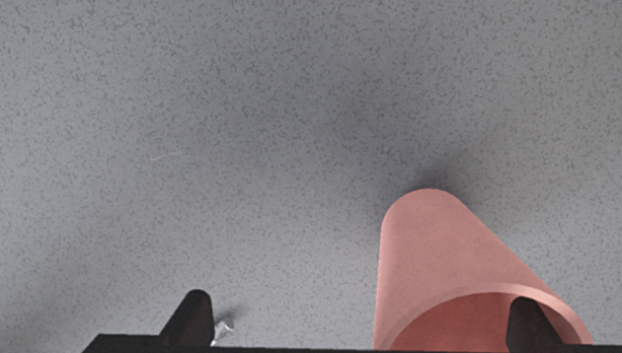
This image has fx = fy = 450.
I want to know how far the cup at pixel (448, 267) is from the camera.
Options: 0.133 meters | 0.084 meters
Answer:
0.133 meters
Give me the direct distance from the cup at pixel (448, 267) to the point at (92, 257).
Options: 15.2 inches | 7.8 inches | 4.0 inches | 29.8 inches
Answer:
7.8 inches
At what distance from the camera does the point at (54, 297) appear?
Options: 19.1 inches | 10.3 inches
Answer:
10.3 inches
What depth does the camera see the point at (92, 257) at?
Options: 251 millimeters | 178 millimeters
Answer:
251 millimeters
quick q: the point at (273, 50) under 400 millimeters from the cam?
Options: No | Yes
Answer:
Yes
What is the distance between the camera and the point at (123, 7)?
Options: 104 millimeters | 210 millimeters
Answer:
210 millimeters
